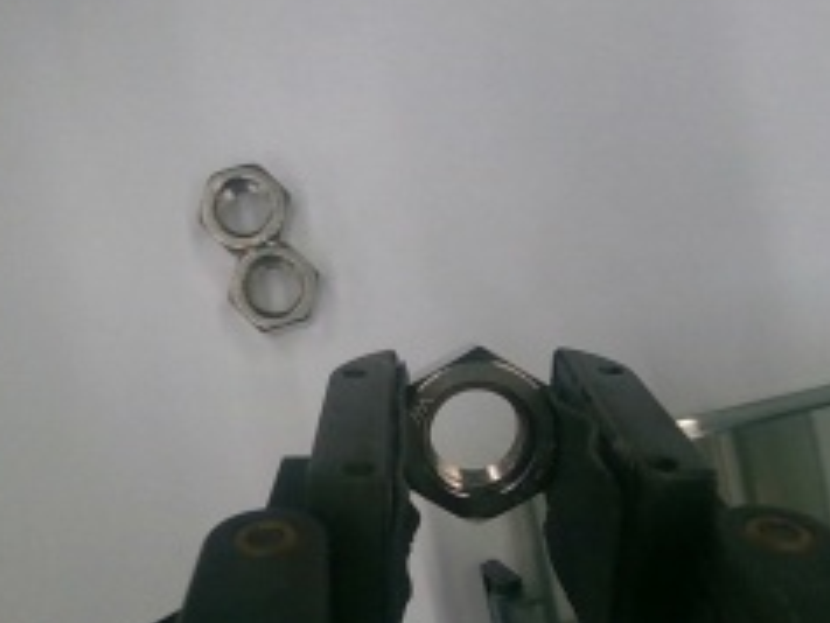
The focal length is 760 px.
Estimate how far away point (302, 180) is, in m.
0.196
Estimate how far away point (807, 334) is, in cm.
20.2
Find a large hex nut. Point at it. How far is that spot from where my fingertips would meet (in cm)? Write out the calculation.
Where the fingertips would meet: pixel (468, 422), depth ≈ 11.2 cm
Large hex nut: pixel (271, 257), depth ≈ 18.7 cm
Ahead = object depth - fingertip depth = 18.7 - 11.2 = 7.5 cm
Right of the fingertips ≈ -4.2 cm
Down from the fingertips ≈ -3.5 cm
Distance = √(ahead² + right² + down²) = √(7.5² + (-4.2)² + (-3.5)²) = 9.3 cm
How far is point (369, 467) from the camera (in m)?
0.077
